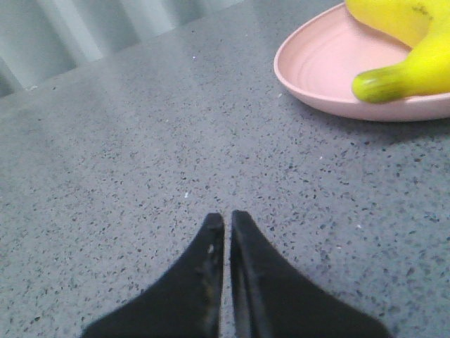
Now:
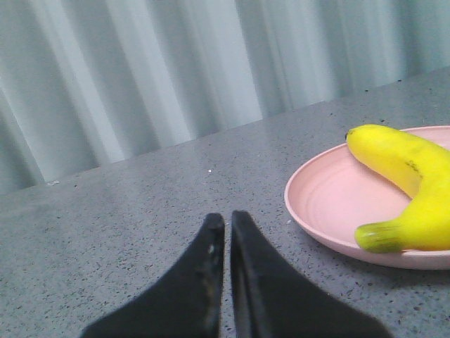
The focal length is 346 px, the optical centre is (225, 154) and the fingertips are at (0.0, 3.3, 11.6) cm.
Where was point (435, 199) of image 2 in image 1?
[447, 37]
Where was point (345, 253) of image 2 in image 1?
[340, 114]
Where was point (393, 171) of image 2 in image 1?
[397, 22]
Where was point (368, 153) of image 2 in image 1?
[369, 6]
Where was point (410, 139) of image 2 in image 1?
out of view
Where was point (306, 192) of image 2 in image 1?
[298, 62]
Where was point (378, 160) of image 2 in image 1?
[380, 13]
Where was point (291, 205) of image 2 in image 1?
[282, 73]
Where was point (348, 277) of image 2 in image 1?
[343, 139]
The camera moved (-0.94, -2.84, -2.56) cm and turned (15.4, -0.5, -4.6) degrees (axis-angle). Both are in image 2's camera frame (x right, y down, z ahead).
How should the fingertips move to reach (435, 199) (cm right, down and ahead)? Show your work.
Same point in image 1: (447, 37)
Lens distortion: small
With the camera's turn undone = (447, 37) rotated by (-15.4, 0.5, 4.6) degrees = (446, 151)
Parallax in y = 151 - 199 = -48 px
Pixels from centre = 151 - 154 = -3 px
Depth = (focal length * move down - pixels from centre * move ahead) / parallax = (346 * (-2.84) - (-3) * (-2.56)) / (-48) = (-982.64 - 7.68) / (-48) = -990.32 / (-48) = 20.6 cm
Right of the camera ~ 12.3 cm
Down from the camera ~ 2.6 cm
From the fingertips = (right, down, depth) - fingertips = (12.3, 2.6, 20.6) - (0.0, 3.3, 11.6) = (12.3, -0.7, 9.0) cm
Between the fingers? no
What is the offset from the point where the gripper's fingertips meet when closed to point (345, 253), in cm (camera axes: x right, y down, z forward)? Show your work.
Same point in image 1: (340, 114)
Lens distortion: small
With the camera's turn undone = (340, 114) rotated by (-15.4, 0.5, 4.6) degrees = (344, 217)
Parallax in y = 217 - 253 = -36 px
Pixels from centre = 217 - 154 = 63 px
Depth = (focal length * move down - pixels from centre * move ahead) / parallax = (346 * (-2.84) - 63 * (-2.56)) / (-36) = (-982.64 - (-161.28)) / (-36) = -821.36 / (-36) = 22.8 cm
Right of the camera ~ 7.8 cm
Down from the camera ~ 6.4 cm
From the fingertips = (right, down, depth) - fingertips = (7.8, 6.4, 22.8) - (0.0, 3.3, 11.6) = (7.8, 3.1, 11.2) cm
Between the fingers? no
